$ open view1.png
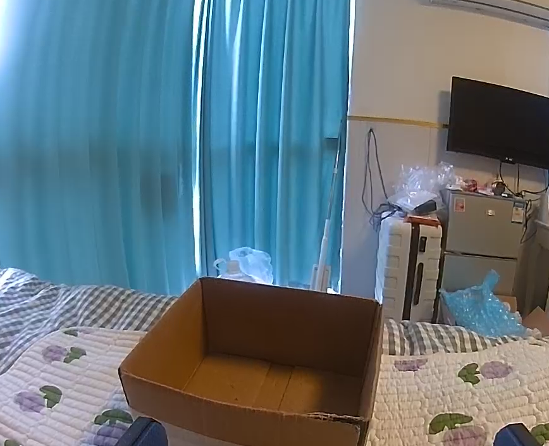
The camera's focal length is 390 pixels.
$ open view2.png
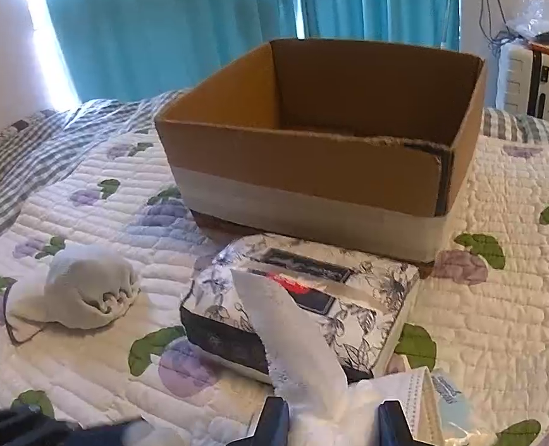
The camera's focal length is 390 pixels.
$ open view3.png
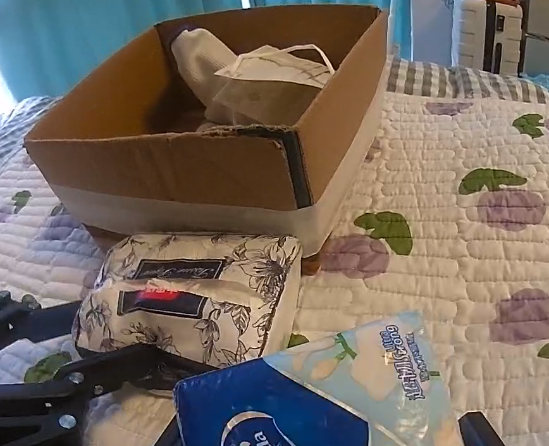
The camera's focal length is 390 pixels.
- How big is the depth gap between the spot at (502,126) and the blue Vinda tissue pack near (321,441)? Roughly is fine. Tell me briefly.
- 0.2 m, approximately.
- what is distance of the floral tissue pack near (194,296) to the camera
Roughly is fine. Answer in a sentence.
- I'd say 0.2 m.
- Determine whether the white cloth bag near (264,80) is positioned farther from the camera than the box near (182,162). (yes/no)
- Yes.
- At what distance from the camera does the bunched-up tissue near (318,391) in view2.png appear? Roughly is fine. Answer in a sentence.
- Its depth is about 0.1 m.
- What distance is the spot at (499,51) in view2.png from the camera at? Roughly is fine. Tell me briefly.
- 1.6 m from the camera.
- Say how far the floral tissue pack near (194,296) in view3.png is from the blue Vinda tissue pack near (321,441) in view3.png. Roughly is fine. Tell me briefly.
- ~0.1 m
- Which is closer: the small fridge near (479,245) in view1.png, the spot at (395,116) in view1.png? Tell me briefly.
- Going with the small fridge near (479,245) in view1.png.
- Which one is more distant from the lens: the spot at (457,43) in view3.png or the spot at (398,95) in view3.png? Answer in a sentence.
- The spot at (457,43) in view3.png lies farther out.
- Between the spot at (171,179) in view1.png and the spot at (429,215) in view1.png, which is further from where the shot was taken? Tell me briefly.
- the spot at (171,179) in view1.png
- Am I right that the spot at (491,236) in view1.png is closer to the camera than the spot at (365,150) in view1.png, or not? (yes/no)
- Yes.
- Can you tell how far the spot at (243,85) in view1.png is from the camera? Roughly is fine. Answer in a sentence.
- That's 2.3 m.
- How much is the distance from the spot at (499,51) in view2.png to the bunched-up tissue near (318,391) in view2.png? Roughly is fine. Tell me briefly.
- Close to 2.1 m.
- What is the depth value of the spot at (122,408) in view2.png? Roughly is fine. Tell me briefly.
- 0.2 m, roughly.
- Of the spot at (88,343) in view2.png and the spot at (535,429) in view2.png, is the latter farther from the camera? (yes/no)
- No.
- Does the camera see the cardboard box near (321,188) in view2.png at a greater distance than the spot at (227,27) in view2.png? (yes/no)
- No.
